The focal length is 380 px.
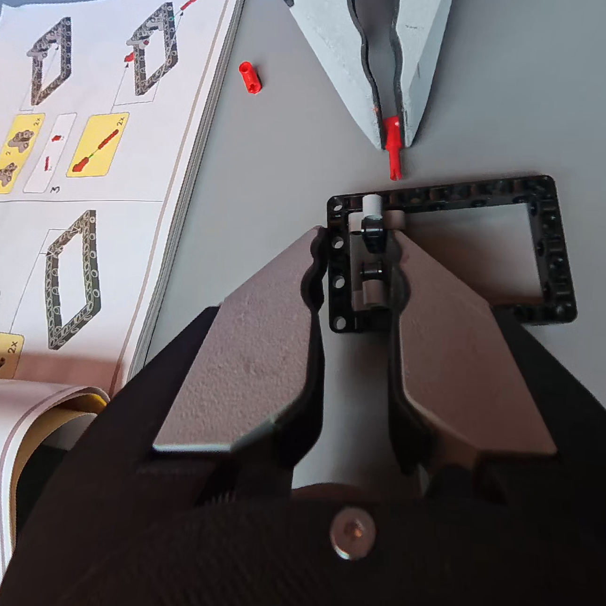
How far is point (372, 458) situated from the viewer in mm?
142

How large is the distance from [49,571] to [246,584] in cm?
2.7

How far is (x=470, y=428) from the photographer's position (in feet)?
0.215

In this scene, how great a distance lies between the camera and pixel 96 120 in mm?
236

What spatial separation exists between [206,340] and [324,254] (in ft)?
0.179

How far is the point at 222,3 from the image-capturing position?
0.728 ft

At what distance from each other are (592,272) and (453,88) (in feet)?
0.339

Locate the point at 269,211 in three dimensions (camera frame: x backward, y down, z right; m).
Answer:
(-0.184, -0.045, -0.015)

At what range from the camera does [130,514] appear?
0.063m

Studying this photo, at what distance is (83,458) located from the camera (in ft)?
0.232

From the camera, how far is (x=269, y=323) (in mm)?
92

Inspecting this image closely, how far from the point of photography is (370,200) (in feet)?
0.437

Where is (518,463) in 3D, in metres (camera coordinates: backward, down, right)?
(-0.060, 0.026, 0.036)

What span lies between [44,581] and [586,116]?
0.671ft

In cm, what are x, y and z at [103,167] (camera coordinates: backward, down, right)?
(-22.3, -7.7, -10.9)

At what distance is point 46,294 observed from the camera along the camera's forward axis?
0.214 metres

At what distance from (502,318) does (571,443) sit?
0.032 meters

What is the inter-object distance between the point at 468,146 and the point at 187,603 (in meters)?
0.170
